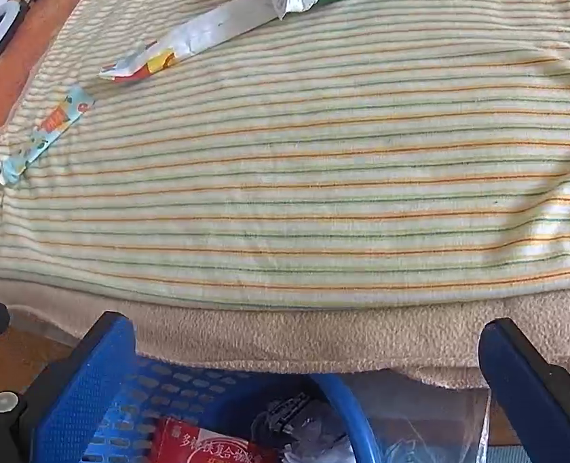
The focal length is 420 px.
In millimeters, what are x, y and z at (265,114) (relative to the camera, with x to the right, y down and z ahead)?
(-11, -67, 234)

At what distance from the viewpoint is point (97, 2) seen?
0.41m

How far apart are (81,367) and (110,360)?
0.042 feet

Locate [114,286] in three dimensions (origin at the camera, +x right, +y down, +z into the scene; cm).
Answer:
(-9.5, 3.2, 21.8)

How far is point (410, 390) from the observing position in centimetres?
42.0

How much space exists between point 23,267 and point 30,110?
182mm

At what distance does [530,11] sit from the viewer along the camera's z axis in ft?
0.69

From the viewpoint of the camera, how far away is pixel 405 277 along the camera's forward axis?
171 mm

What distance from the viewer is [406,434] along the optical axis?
403 millimetres

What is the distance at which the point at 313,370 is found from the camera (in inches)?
6.82

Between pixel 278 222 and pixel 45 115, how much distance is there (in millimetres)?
259

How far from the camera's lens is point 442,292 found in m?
0.16

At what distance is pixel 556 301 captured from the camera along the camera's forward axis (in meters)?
0.15

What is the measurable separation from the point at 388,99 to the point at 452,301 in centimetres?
11.3

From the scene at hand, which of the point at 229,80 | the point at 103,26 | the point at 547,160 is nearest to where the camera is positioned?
the point at 547,160

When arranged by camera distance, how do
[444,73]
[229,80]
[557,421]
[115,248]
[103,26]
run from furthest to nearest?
1. [103,26]
2. [229,80]
3. [115,248]
4. [444,73]
5. [557,421]

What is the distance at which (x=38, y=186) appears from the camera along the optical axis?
0.941ft

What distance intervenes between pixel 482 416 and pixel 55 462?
0.43 metres

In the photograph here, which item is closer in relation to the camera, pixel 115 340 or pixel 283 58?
pixel 115 340

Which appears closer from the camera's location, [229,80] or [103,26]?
[229,80]

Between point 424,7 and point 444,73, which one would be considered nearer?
point 444,73

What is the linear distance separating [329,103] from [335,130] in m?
0.02

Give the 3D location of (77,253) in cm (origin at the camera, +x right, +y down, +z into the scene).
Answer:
(-13.2, 1.6, 24.2)
